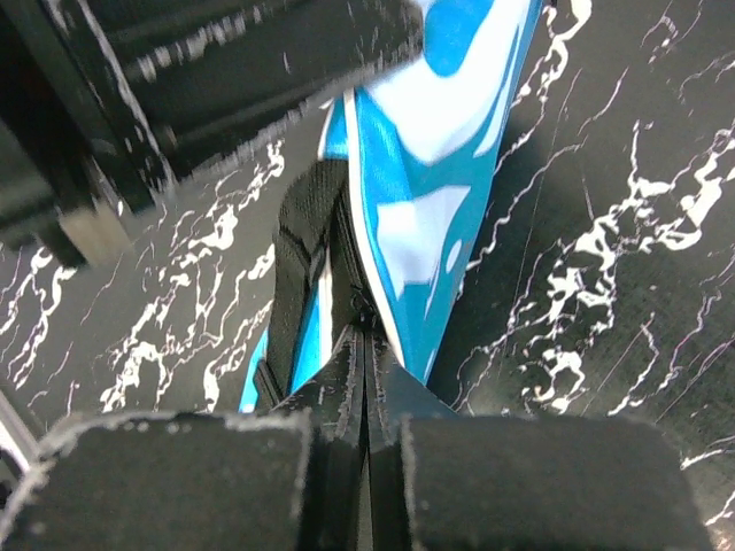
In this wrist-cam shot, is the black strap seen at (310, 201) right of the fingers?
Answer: nope
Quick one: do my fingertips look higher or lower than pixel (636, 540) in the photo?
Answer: The fingertips are higher in the photo.
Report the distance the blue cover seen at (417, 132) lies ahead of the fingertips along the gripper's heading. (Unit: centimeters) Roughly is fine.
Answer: 3 cm ahead.
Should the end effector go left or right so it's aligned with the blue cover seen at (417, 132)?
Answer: I'm going with right.
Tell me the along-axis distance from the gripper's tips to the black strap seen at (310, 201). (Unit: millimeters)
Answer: 20 mm or so.
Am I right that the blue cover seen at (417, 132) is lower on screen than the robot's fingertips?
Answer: Nope.
